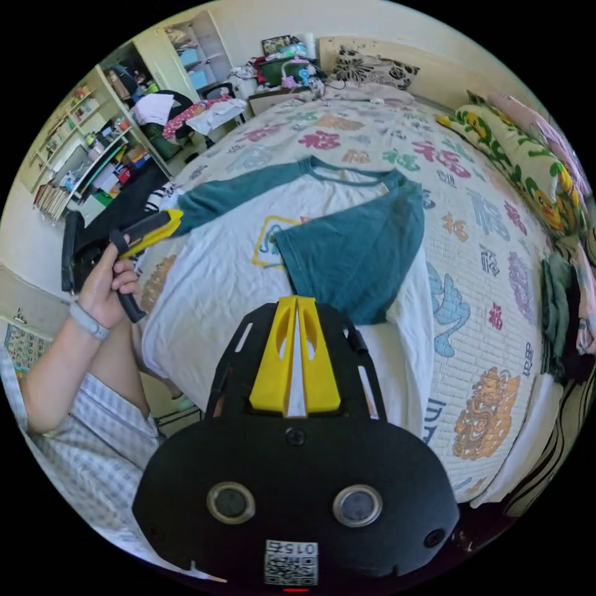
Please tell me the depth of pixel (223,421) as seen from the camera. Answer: 1.8 inches
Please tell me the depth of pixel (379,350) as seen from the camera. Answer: 8.7 inches
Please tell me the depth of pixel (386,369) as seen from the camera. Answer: 8.3 inches
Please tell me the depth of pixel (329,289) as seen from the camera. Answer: 10.1 inches
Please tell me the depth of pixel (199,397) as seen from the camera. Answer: 10.2 inches
